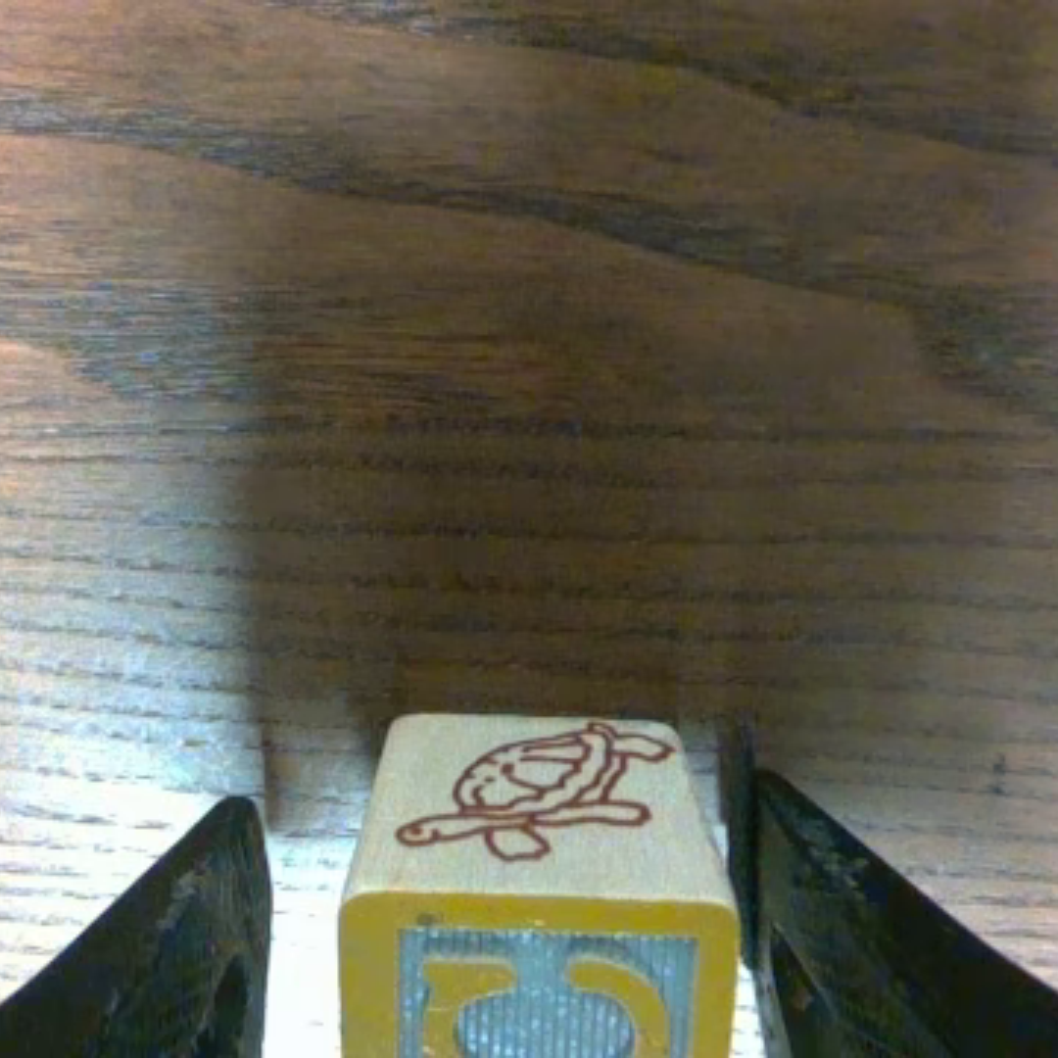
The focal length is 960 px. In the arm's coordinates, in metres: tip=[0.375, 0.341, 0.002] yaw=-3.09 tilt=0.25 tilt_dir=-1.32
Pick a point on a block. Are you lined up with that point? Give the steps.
Block: pixel (536, 915)
Going straight down, the gripper lands at: (476, 874)
Gap right in the picture ~ 0.006 m
Gap up in the picture ~ 0.011 m (as if seen from straight overhead; perspective puts the point's pixel below the landing spot)
Picture right, in the arm's axes = (cos(yaw), sin(yaw)) = (cos(-3.09), sin(-3.09)) = (-0.999, -0.052)
Picture up, in the arm's axes = (-sin(yaw), cos(yaw)) = (0.052, -0.999)
Move = gap right * picture right + gap up * picture up = 0.006 * (-0.999, -0.052) + 0.011 * (0.052, -0.999) = (-0.005, -0.011) m
Target = tip + move = (0.375, 0.341) + (-0.005, -0.011) = (0.370, 0.330) m
Length of the move = sqrt((-0.005)**2 + (-0.011)**2) = 0.012 m
Lined up (within 0.02 m)? 0.012 < 0.02, so yes
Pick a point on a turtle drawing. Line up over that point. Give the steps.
Turtle drawing: pixel (536, 783)
Going straight down, the gripper lands at: (476, 874)
Gap right in the picture ~ 0.006 m
Gap up in the picture ~ 0.014 m
Picture right, in the arm's axes = (cos(yaw), sin(yaw)) = (cos(-3.09), sin(-3.09)) = (-0.999, -0.052)
Picture up, in the arm's axes = (-sin(yaw), cos(yaw)) = (0.052, -0.999)
Move = gap right * picture right + gap up * picture up = 0.006 * (-0.999, -0.052) + 0.014 * (0.052, -0.999) = (-0.005, -0.014) m
Target = tip + move = (0.375, 0.341) + (-0.005, -0.014) = (0.370, 0.327) m
Length of the move = sqrt((-0.005)**2 + (-0.014)**2) = 0.015 m
Lined up before the move (within 0.02 m)? 0.015 < 0.02, so yes
